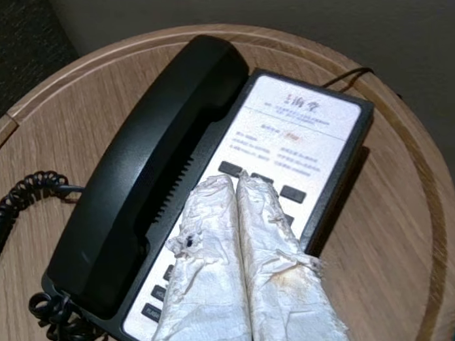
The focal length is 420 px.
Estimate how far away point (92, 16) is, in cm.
62.9
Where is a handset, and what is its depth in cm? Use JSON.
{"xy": [99, 256], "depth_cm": 24.4}
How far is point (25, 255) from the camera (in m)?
0.326
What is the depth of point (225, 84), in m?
0.284
